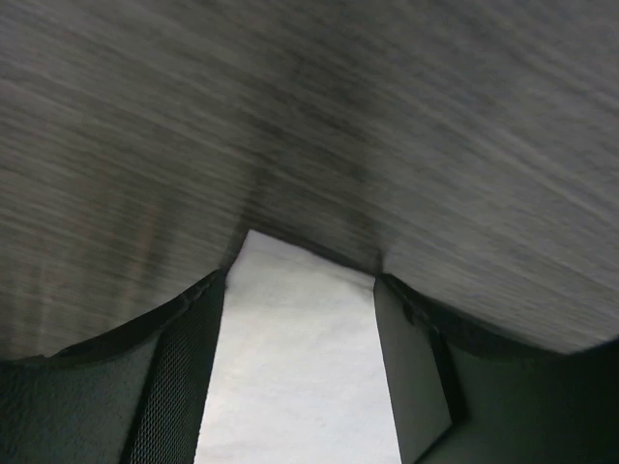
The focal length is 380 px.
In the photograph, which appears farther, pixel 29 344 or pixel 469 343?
pixel 29 344

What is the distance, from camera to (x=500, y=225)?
14.7 cm

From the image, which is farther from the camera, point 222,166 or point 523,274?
point 523,274

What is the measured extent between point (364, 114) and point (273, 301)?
83 mm

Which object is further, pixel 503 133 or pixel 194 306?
pixel 503 133

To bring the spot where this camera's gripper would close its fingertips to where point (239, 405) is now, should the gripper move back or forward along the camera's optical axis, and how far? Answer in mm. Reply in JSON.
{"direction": "forward", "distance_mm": 42}

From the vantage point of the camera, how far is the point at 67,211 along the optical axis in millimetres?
137

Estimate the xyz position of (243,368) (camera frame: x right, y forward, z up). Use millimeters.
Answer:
(-32, 179, -64)

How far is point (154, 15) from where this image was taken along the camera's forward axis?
0.357ft

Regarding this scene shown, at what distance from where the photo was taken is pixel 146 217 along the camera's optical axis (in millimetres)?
140

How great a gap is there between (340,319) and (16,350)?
146 millimetres

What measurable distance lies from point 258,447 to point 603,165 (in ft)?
0.690

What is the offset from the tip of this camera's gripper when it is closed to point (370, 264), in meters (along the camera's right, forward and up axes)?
(0.028, 0.005, 0.006)

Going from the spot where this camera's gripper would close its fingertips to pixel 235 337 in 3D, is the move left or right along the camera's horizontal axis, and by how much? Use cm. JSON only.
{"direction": "left", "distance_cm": 3.0}

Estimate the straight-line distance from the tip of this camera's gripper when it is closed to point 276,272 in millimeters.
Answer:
12

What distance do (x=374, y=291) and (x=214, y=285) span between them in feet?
0.206

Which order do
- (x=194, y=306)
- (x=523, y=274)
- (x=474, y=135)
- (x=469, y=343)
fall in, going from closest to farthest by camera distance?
(x=469, y=343)
(x=194, y=306)
(x=474, y=135)
(x=523, y=274)

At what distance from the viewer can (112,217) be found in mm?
139

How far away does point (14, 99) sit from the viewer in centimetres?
11.8

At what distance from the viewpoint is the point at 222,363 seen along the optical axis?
0.581 feet

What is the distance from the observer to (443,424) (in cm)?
7.9

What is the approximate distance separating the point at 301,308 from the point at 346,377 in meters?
0.049

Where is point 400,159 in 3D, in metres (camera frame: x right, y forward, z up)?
(0.032, 0.133, 0.026)

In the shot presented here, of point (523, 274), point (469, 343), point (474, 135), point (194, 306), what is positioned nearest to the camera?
point (469, 343)

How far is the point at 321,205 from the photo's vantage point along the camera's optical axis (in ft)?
0.461

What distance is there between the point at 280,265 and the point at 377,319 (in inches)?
1.70

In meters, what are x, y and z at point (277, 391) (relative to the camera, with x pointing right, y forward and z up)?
(-0.017, 0.188, -0.078)
